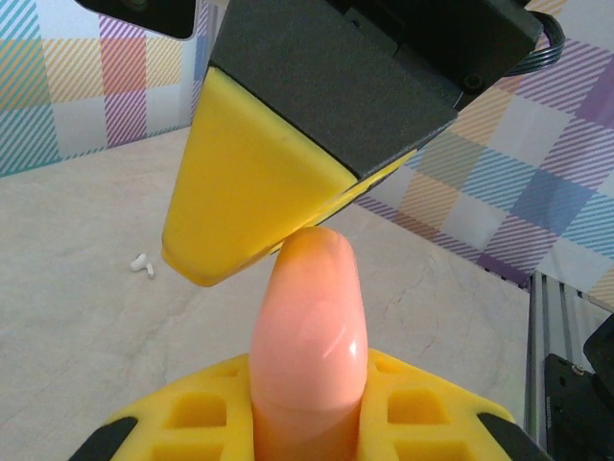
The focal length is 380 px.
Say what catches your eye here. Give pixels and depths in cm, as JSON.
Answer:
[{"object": "salmon-pink case", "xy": [307, 336], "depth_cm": 6.1}]

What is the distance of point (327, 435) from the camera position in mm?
61

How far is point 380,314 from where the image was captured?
47.9cm

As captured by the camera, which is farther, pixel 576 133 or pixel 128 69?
pixel 128 69

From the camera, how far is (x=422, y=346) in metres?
0.45

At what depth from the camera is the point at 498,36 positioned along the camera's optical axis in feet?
0.28

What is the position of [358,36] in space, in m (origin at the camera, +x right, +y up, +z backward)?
(0.012, 0.040, -0.077)

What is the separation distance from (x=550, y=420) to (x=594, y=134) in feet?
1.35

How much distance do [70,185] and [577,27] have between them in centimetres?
74.3

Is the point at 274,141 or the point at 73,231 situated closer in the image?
the point at 274,141

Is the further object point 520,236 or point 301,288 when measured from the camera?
point 520,236

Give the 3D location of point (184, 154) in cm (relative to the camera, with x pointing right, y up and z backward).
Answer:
(-2.2, 1.4, -7.0)

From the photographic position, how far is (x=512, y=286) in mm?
605

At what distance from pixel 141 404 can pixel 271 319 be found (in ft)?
0.09

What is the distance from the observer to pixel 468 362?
0.45m

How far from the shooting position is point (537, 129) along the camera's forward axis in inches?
22.94

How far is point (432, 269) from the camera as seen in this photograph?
1.932 ft

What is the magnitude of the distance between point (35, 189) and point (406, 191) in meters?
0.60
